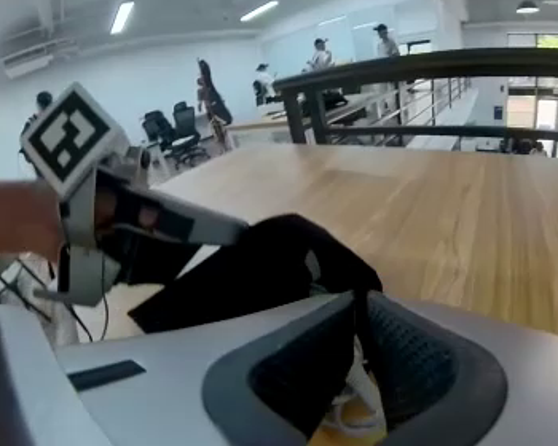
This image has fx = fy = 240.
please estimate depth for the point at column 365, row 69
0.631 m

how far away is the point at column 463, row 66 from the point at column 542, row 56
0.217 m

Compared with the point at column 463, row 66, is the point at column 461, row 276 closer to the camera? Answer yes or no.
yes

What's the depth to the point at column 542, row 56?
0.251 m

